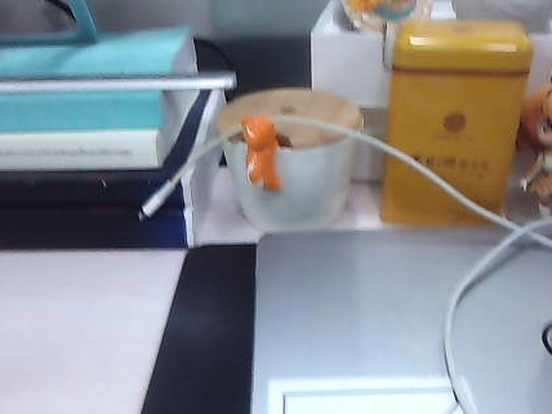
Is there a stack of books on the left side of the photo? Yes
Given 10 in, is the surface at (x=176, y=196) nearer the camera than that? No.
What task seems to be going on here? Unclear, possibly handling the white cable
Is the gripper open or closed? Can't tell, no gripper is visible
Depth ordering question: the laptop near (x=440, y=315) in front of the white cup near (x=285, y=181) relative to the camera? Yes.
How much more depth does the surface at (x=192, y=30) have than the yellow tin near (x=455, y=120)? About 9.2 in.
